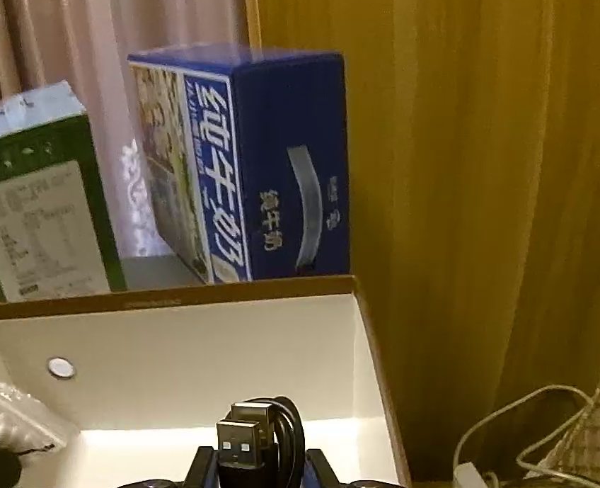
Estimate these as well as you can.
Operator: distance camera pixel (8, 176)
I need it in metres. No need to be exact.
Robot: approx. 0.37 metres
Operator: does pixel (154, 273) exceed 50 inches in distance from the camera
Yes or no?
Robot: no
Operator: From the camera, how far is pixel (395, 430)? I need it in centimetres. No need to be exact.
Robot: approx. 21 centimetres
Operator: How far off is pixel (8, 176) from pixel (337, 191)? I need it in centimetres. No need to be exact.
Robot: approx. 26 centimetres
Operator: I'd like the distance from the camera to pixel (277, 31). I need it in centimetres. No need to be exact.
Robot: approx. 49 centimetres
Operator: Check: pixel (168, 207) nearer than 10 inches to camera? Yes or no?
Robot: no
